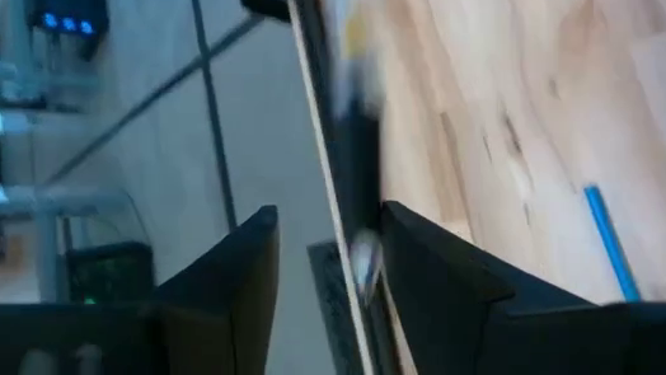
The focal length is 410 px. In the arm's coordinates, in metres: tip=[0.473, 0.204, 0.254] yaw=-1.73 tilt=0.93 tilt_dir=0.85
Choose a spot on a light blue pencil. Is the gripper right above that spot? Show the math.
Light blue pencil: pixel (613, 240)
Going straight down, the gripper lands at: (586, 201)
Gap right in the image ≈ 0.012 m
Gap up in the image ≈ -0.025 m
Image right, in the arm's axes = (cos(yaw), sin(yaw)) = (cos(-1.73), sin(-1.73)) = (-0.159, -0.987)
Image up, in the arm's axes = (-sin(yaw), cos(yaw)) = (0.987, -0.159)
Move = gap right × image right + gap up × image up = 0.012 × (-0.159, -0.987) + (-0.025) × (0.987, -0.159) = (-0.027, -0.008) m
New position = tip + move = (0.473, 0.204) + (-0.027, -0.008) = (0.446, 0.196) m
Distance to move = √((-0.027)² + (-0.008)²) = 0.028 m
Lined up (within 0.02 m)? 0.028 ≥ 0.02, so no
